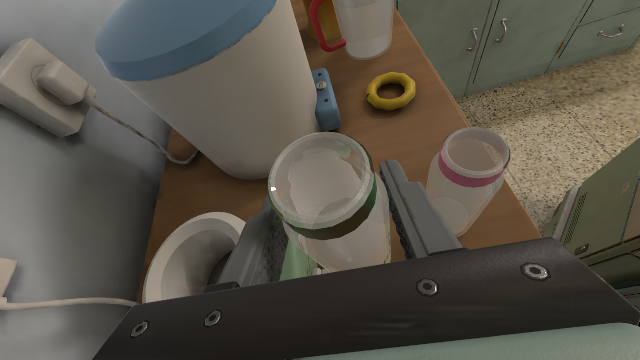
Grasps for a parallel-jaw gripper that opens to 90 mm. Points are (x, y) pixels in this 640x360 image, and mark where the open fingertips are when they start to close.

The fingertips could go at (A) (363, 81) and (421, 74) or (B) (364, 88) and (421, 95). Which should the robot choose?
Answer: B

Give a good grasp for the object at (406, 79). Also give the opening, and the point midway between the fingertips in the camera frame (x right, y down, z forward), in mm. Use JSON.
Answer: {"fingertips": [[361, 97], [421, 91]], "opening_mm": 90, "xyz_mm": [109, -133, 402]}

